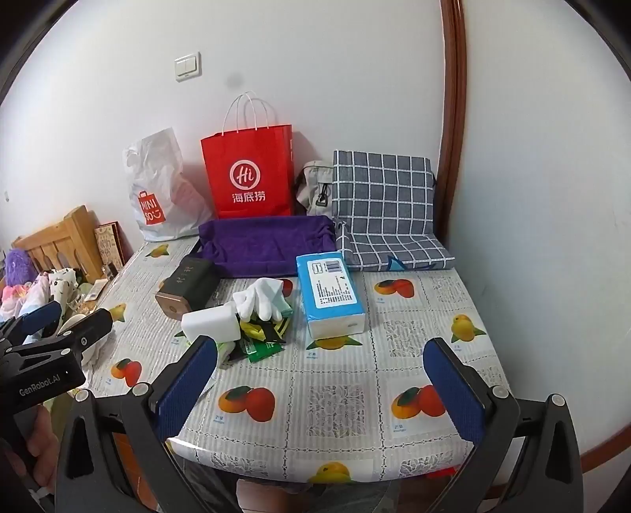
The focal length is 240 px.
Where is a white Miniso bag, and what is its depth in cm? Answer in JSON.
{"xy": [167, 207], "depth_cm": 54.3}
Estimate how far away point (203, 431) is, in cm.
25.2
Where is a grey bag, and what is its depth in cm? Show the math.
Position in the image: (314, 189)
Endpoints: (314, 215), (315, 160)
Apparent size = sqrt((315 - 314)^2 + (215 - 160)^2) = 55 px
Real size: about 14.9 cm
Distance from the camera = focal length * real size / apparent size = 240 * 14.9 / 55 = 65.0 cm
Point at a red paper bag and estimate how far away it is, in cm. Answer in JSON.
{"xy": [251, 163], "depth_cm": 57.0}
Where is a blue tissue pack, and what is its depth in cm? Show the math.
Position in the image: (334, 310)
Endpoints: (303, 299), (355, 289)
Apparent size = sqrt((355 - 303)^2 + (299 - 289)^2) = 53 px
Real size: about 8.6 cm
Distance from the camera = focal length * real size / apparent size = 240 * 8.6 / 53 = 38.9 cm
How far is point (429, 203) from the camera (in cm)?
58.3
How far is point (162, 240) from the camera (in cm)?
63.2
